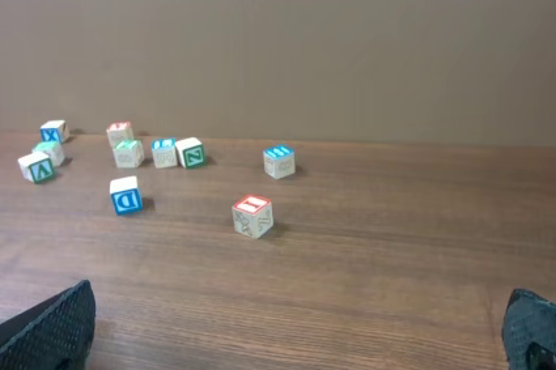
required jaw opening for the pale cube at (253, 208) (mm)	40
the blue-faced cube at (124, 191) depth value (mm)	479
